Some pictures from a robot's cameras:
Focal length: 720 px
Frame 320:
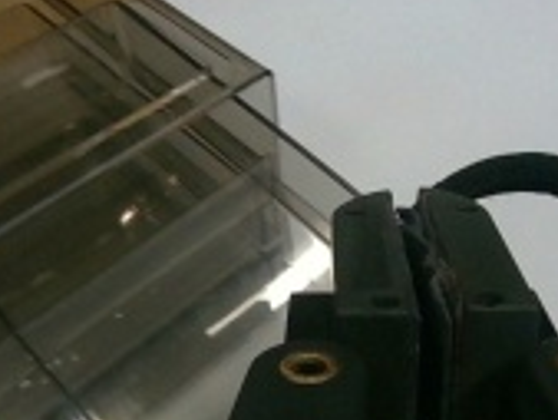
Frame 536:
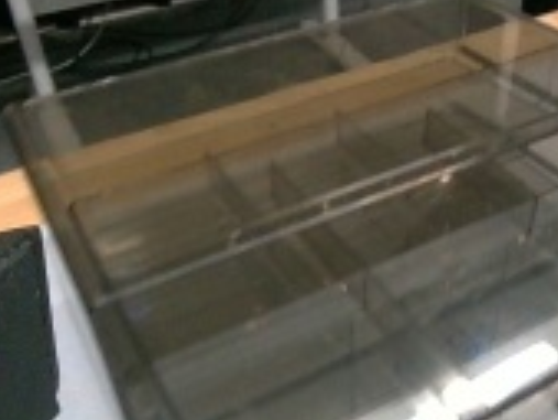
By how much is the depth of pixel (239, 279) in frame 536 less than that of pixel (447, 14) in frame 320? 13.0 centimeters
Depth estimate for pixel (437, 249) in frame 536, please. 23.8 centimeters
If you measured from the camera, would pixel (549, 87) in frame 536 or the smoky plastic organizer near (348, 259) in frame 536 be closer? The smoky plastic organizer near (348, 259) in frame 536
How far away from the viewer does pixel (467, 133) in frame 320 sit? 30.0 centimeters
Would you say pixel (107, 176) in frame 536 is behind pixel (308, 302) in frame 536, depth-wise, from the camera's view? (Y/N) Y
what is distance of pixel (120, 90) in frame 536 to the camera 29.9 centimeters
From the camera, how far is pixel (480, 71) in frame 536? 35.8 centimeters
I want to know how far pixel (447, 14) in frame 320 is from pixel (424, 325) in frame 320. 30.0 centimeters
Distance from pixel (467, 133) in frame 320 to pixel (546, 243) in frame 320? 6.2 centimeters
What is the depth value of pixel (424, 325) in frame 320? 8.4 centimeters
